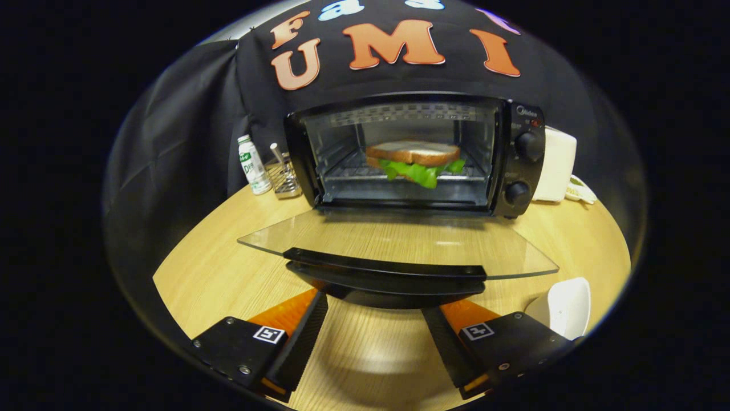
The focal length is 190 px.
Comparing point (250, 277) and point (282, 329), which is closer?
point (282, 329)

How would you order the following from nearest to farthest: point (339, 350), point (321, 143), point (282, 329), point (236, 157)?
point (282, 329), point (339, 350), point (321, 143), point (236, 157)

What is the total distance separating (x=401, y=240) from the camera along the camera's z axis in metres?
0.236

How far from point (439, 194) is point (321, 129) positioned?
20.1 cm

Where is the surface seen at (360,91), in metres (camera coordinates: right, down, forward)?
(-0.039, -0.499, 0.529)

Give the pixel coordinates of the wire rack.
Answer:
(353, 170)

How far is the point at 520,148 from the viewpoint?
142 mm

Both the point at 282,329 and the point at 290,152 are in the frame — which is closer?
the point at 282,329

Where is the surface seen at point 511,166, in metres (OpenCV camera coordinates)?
(0.160, -0.061, 0.162)

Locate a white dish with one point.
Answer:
(564, 305)

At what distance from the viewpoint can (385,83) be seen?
48.7 cm

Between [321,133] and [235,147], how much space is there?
0.765 m

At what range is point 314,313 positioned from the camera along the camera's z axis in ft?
0.341

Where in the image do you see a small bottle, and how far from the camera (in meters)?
[252,165], 0.402 meters

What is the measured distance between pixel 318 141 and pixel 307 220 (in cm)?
15.3

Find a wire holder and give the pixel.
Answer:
(285, 180)

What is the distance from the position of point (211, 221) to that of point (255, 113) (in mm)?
658

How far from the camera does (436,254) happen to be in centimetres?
20.5

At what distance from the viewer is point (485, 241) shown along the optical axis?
20.6 centimetres

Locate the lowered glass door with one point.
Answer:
(398, 241)

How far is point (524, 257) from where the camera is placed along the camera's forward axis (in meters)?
0.166

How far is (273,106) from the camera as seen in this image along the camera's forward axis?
63.2 centimetres

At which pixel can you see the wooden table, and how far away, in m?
(216,256), 0.267 m
